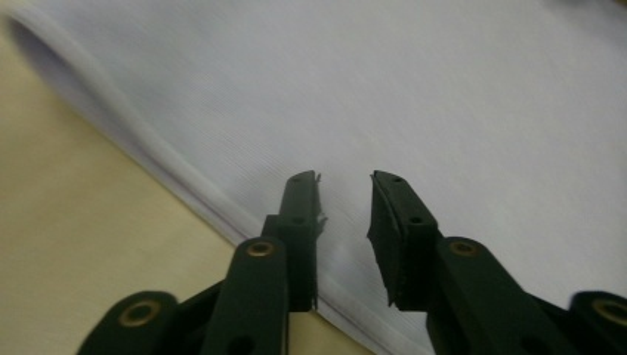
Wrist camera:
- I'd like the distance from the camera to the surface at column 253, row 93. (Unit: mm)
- 166 millimetres
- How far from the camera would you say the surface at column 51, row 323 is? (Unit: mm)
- 107 millimetres
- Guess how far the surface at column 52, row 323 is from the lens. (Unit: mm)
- 107 millimetres
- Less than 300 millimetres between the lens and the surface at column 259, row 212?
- yes
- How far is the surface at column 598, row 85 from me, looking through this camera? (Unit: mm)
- 257 millimetres
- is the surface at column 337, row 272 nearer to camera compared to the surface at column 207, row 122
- yes
